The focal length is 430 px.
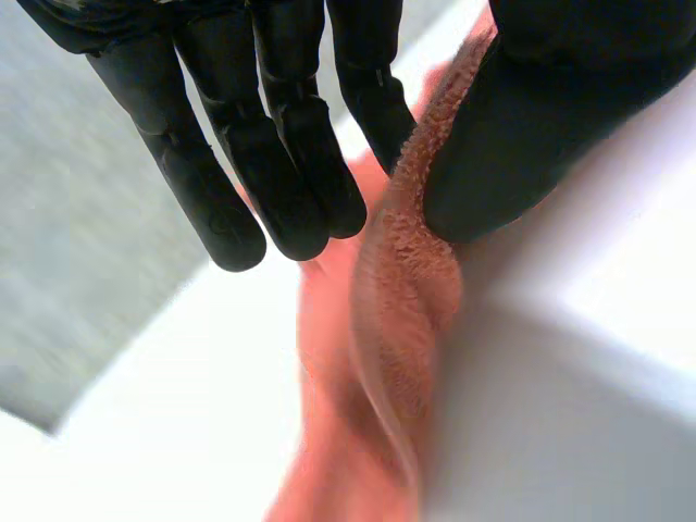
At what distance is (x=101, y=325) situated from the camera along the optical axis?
2.010 ft

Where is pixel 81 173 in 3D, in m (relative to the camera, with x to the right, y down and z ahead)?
(-0.361, -0.123, 0.570)

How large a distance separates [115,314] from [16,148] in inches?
9.81

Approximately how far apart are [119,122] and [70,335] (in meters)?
0.306

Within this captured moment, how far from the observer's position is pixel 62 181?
1.846 ft

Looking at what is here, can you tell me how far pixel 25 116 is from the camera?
53.6 cm

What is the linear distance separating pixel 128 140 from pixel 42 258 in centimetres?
19.6

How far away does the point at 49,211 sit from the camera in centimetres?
56.4

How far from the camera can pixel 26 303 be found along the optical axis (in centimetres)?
57.2

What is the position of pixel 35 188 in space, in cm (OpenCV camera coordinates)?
(-41.0, -9.9, 55.3)

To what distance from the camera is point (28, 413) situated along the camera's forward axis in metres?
0.593

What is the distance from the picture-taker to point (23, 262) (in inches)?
22.14

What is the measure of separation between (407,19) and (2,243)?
2.265ft

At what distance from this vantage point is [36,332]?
582mm

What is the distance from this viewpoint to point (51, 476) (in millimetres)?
490

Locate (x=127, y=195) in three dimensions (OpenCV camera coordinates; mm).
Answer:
(-311, -98, 597)

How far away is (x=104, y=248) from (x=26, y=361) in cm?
18.7

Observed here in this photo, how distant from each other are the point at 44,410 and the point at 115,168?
0.359 metres
